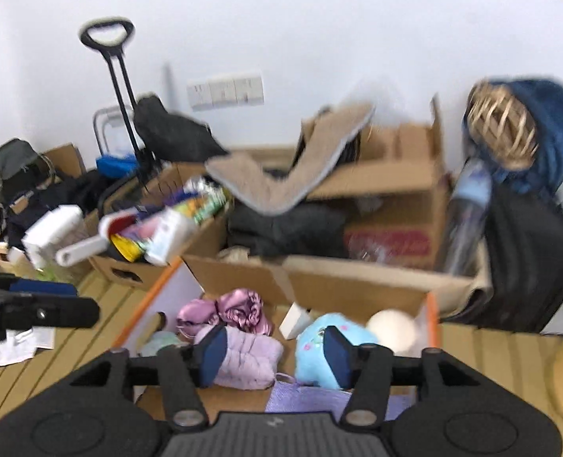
What is the distance between the camera and the cream ball seen at (392, 329)? 29.5 cm
For this image, determine the depth of point (383, 83). 66.0 cm
Need depth of point (92, 293) from the camera. 44.4 cm
What's the depth to point (435, 268)? 42.2 cm
